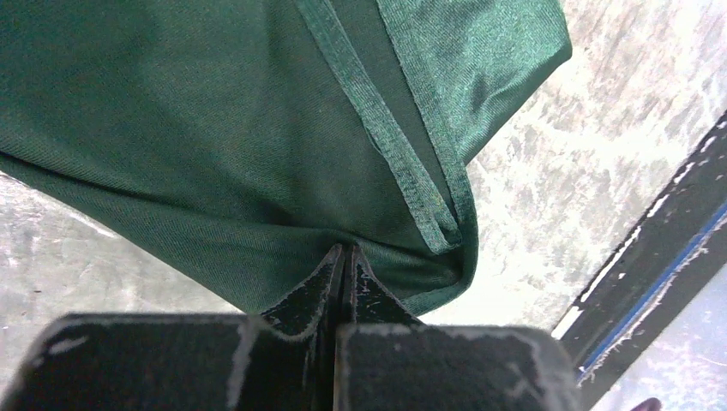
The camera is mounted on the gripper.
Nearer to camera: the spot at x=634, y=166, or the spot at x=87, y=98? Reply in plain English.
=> Going with the spot at x=87, y=98.
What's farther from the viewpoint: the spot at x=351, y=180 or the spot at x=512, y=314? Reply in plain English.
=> The spot at x=512, y=314.
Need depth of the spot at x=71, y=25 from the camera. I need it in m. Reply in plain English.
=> That's 0.090 meters.
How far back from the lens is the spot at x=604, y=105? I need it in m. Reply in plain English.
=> 0.163 meters, roughly.
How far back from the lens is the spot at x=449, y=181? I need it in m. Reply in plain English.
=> That's 0.142 meters.
